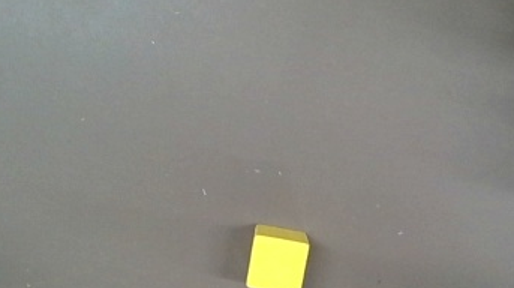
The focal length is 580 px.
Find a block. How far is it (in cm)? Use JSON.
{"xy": [279, 249], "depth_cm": 51.8}
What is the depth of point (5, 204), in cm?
54.4
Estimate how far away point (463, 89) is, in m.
0.549
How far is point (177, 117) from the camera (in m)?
0.539
